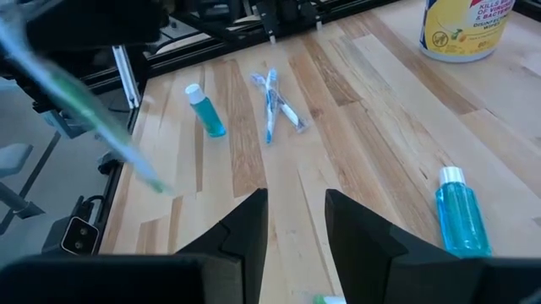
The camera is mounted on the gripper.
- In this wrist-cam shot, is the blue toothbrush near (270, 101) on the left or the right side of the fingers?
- Left for the blue toothbrush near (270, 101).
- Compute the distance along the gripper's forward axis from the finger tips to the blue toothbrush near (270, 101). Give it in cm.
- About 36.0 cm.
